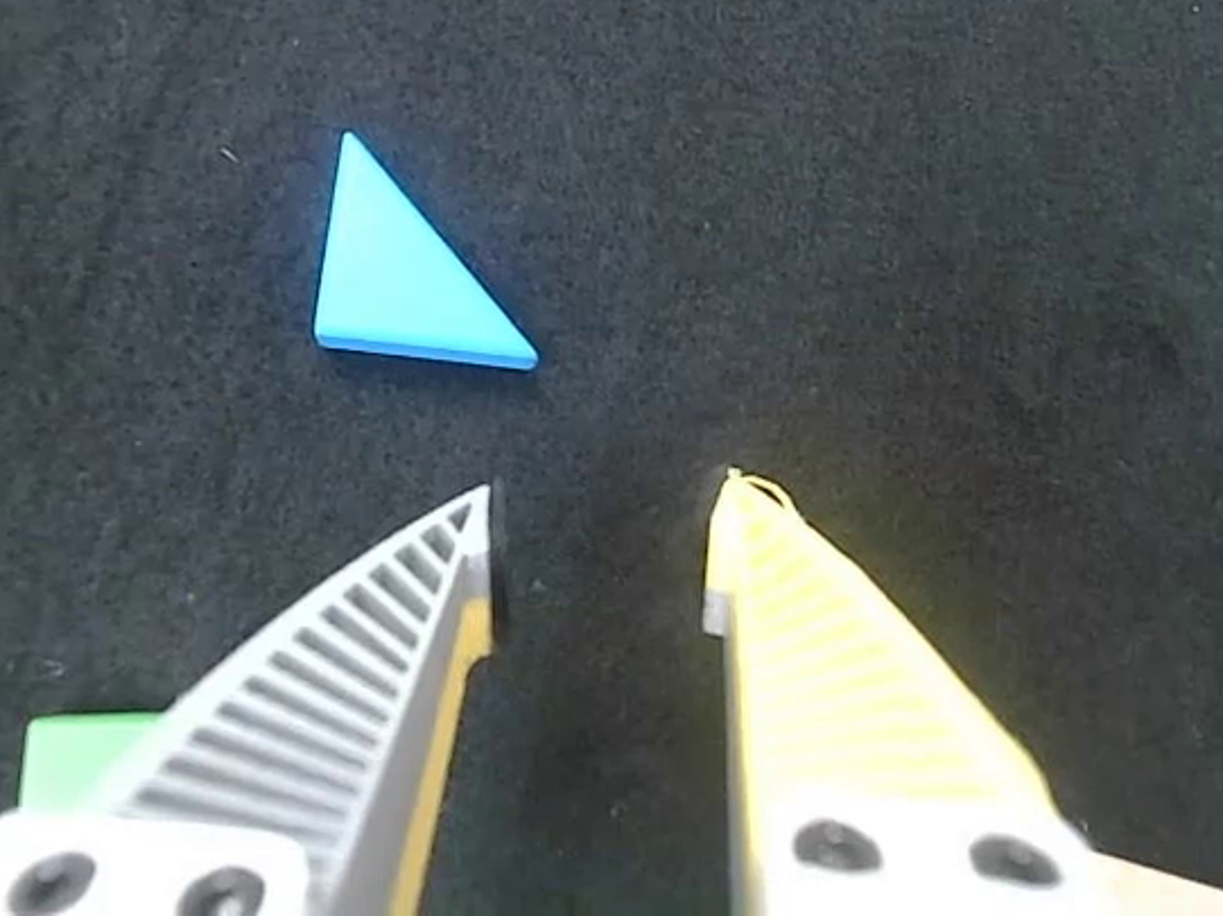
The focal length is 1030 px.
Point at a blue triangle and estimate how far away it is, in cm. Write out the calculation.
Pixel: (396, 295)
Edge pixels: (325, 345), (446, 244)
Apparent size = sqrt((446 - 325)**2 + (345 - 244)**2) = 158 px
True size ~ 2.4 cm
Depth = focal length * true size / apparent size = 1030 * 2.4 / 158 = 15.6 cm
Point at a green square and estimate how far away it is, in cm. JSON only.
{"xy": [71, 752], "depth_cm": 13.6}
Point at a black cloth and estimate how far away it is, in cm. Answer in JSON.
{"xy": [864, 157], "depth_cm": 18.3}
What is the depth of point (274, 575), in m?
0.153
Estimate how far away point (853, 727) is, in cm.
9.2
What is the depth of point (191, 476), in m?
0.155
